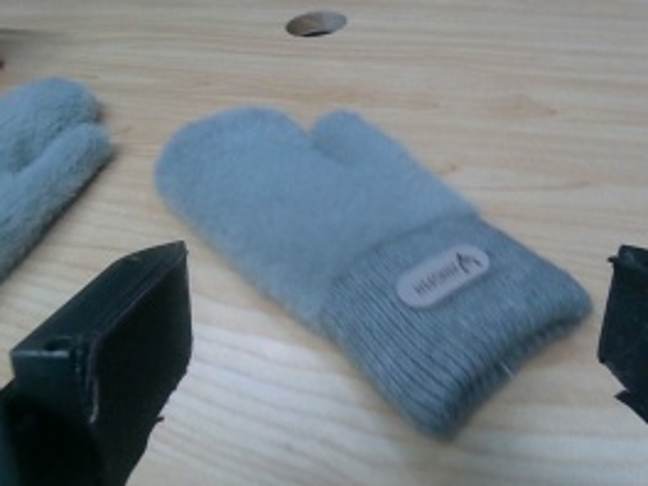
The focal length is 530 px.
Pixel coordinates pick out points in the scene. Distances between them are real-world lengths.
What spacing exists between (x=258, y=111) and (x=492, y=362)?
0.615 feet

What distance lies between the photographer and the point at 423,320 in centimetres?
17.2

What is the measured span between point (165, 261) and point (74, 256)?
0.668ft

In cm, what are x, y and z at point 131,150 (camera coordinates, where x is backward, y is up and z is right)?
(-32.8, 5.6, -11.7)

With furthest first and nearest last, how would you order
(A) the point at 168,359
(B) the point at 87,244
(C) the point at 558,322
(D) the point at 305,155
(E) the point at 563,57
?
(E) the point at 563,57 > (B) the point at 87,244 > (D) the point at 305,155 > (C) the point at 558,322 > (A) the point at 168,359

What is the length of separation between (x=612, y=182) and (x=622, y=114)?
2.49 inches

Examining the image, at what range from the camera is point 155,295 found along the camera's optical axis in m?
0.08

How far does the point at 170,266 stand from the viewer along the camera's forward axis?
88 mm

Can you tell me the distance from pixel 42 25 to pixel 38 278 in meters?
0.34

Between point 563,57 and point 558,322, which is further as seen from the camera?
point 563,57

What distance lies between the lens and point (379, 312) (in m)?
0.18

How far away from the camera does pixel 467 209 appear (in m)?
0.22

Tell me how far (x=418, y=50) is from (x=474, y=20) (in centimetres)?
6.0

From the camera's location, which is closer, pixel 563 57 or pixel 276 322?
pixel 276 322

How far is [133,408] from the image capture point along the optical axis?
75mm

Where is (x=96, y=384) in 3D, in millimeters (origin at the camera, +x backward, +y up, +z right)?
(-65, -17, -28)

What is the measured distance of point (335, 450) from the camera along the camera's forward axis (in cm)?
17.9

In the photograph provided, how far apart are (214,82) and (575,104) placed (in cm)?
23.7

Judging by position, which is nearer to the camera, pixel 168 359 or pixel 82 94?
pixel 168 359

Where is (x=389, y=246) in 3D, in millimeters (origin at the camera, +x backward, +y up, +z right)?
(-197, -1, 24)

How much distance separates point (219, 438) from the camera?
18.8 centimetres

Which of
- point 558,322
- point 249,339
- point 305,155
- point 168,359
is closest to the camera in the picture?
point 168,359

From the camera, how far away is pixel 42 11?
526 millimetres
